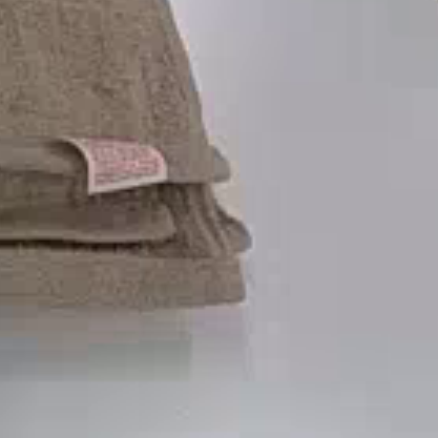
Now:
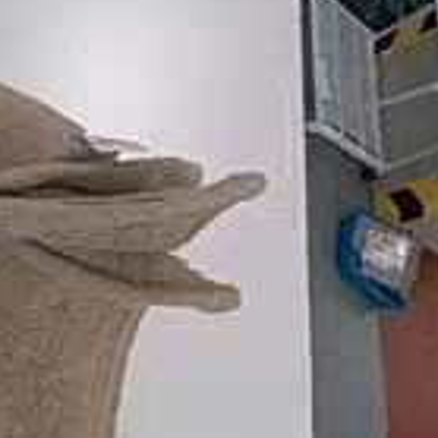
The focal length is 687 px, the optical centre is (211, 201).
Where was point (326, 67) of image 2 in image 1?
out of view
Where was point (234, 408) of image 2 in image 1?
out of view
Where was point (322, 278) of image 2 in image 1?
hidden
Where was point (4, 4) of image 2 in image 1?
out of view
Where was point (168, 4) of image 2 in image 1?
out of view
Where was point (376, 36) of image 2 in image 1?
out of view
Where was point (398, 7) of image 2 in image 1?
out of view
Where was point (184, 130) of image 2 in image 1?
out of view
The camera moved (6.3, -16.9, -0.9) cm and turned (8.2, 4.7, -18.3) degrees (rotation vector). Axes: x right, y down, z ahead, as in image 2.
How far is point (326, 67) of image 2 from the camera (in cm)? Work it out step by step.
In image 1: out of view, so can't triangulate
Depth ≈ 216.9 cm
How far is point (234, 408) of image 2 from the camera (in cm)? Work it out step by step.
In image 1: out of view, so can't triangulate
Depth ≈ 40.9 cm
